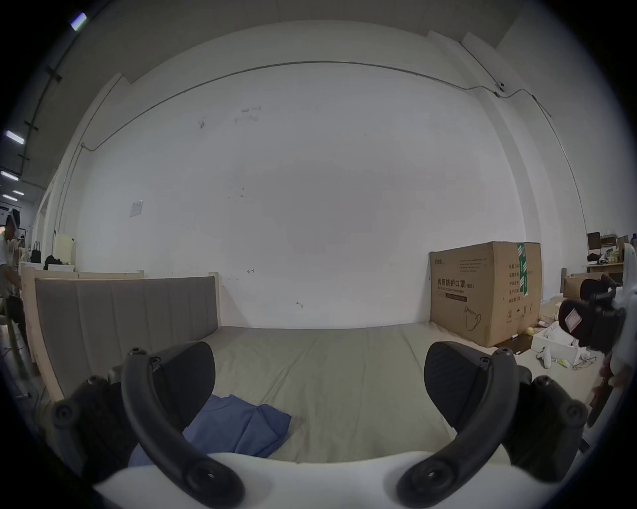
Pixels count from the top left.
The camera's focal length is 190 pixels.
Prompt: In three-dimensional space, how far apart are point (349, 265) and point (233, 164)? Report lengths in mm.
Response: about 1184 mm

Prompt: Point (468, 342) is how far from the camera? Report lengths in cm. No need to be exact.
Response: about 69 cm

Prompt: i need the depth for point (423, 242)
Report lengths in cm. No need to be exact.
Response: about 120 cm

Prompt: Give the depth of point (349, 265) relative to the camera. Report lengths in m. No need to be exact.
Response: about 1.21 m

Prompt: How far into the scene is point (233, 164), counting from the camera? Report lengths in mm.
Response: about 1290 mm

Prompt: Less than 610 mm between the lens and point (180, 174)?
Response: no

